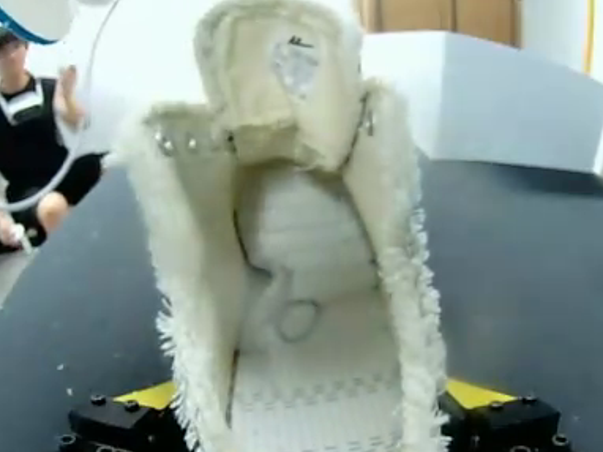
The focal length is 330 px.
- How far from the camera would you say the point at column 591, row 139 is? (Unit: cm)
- Roughly 33.1 centimetres.
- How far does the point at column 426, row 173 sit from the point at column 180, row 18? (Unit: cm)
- Roughly 141.0 centimetres in a straight line.
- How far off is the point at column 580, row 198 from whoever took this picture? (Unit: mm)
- 270 millimetres from the camera.
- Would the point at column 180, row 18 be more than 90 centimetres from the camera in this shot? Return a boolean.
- true
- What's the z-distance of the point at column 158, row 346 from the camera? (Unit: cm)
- Close to 13.6 centimetres.
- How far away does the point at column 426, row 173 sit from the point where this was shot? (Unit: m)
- Roughly 0.305 metres.
